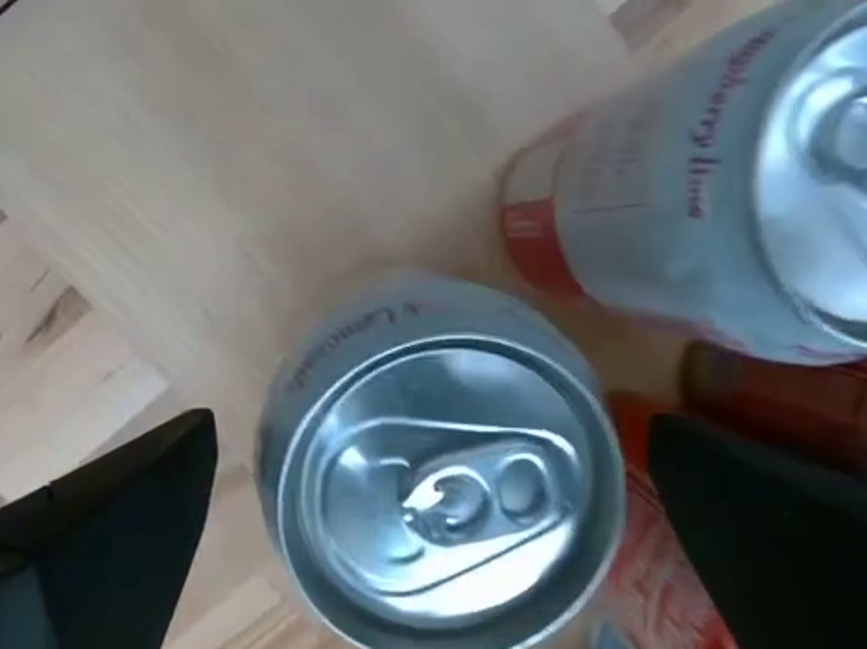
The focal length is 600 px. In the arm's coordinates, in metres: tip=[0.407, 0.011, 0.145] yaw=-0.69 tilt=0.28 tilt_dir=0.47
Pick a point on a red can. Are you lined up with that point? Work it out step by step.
Red can: pixel (661, 607)
Where the gripper would land: (449, 432)
Offset right in the picture ≈ 0.052 m
Offset up in the picture ≈ -0.045 m
Picture right, in the arm's axes = (cos(yaw), sin(yaw)) = (cos(-0.69), sin(-0.69)) = (0.771, -0.637)
Picture up, in the arm's axes = (-sin(yaw), cos(yaw)) = (0.637, 0.771)
Move = offset right · picture right + offset up · picture up = 0.052 · (0.771, -0.637) + (-0.045) · (0.637, 0.771) = (0.011, -0.068) m
Target = tip + move = (0.407, 0.011) + (0.011, -0.068) = (0.418, -0.057) m
Distance to move = √(0.011² + (-0.068)²) = 0.069 m
Lined up (within 0.02 m)? 0.069 ≥ 0.02, so no
